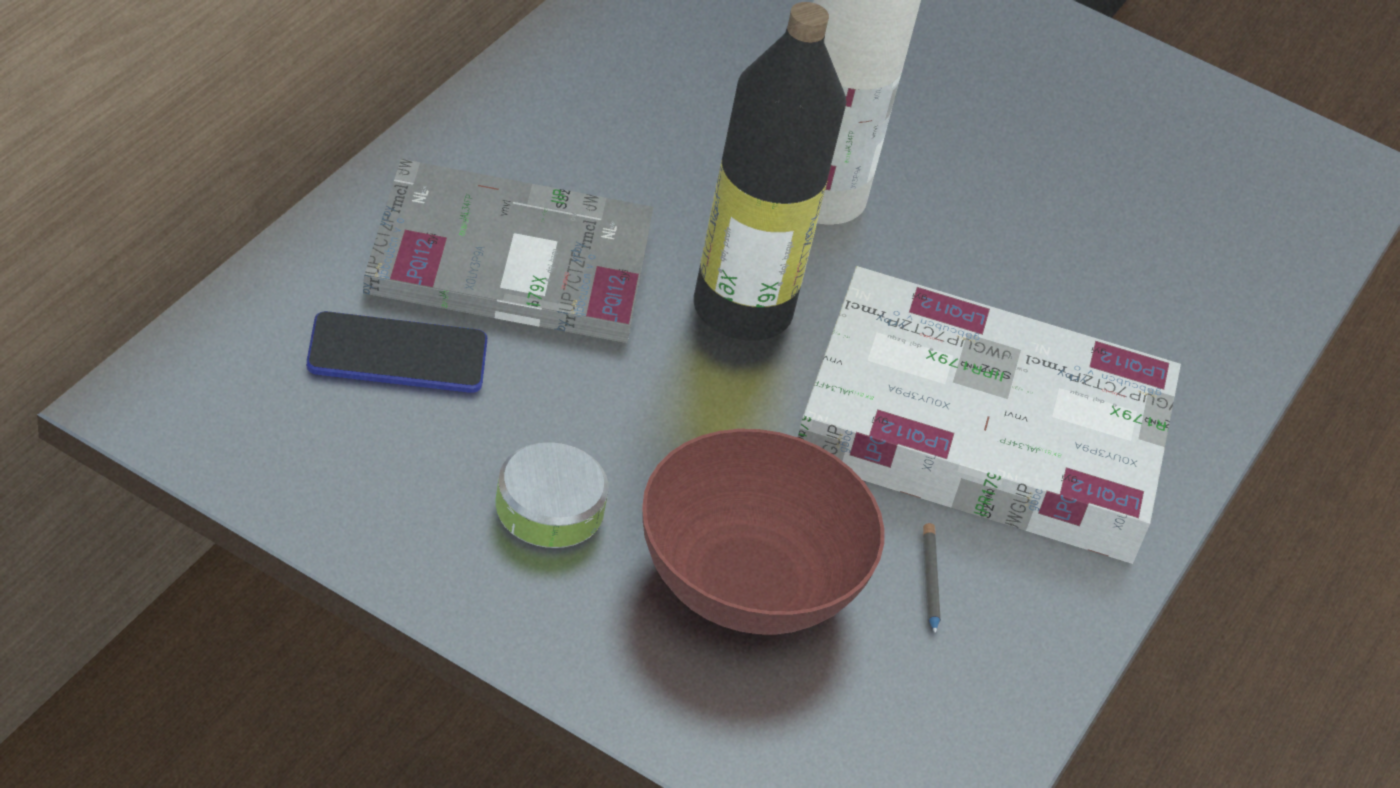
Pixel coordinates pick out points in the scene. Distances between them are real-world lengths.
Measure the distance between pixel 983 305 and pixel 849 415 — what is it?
19.1 cm

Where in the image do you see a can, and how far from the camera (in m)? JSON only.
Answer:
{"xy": [551, 495], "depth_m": 1.824}

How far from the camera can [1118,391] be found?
1977mm

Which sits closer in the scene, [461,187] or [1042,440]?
[1042,440]

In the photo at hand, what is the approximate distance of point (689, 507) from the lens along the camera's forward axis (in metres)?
1.852

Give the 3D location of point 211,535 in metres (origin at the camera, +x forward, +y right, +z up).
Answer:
(1.819, -0.372, -0.108)

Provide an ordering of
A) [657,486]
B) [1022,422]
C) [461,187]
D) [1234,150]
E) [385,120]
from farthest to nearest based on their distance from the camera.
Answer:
[385,120], [1234,150], [461,187], [1022,422], [657,486]

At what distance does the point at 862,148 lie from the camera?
2090mm

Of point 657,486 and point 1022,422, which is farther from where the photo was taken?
point 1022,422

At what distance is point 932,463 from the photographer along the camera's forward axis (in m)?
1.898

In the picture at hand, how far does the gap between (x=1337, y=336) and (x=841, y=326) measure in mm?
1341

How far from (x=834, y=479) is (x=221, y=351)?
505 mm

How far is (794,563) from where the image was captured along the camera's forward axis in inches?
72.97

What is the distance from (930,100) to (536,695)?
0.827 meters

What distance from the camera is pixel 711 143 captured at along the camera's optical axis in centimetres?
220.2

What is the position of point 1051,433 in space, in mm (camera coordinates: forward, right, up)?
(1930, 284, -32)

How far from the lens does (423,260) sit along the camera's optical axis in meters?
2.004

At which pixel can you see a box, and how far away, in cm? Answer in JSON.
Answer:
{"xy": [994, 413], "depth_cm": 193.7}

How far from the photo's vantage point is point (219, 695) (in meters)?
2.456
